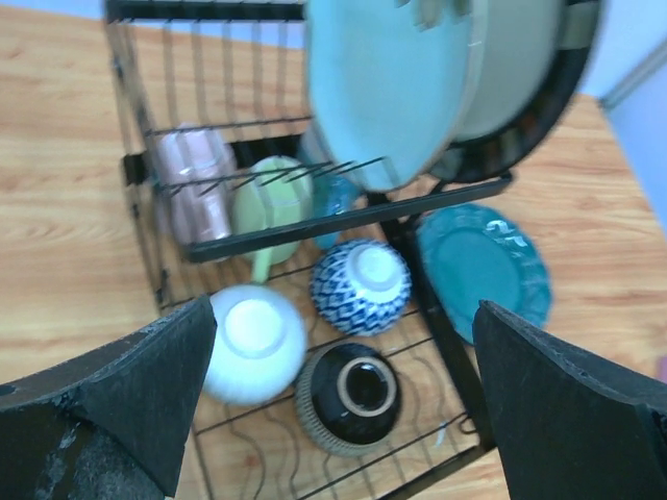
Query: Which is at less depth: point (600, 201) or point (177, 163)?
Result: Point (177, 163)
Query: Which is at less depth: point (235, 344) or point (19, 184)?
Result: Point (235, 344)
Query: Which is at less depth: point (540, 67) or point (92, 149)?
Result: Point (540, 67)
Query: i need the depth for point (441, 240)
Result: 598 mm
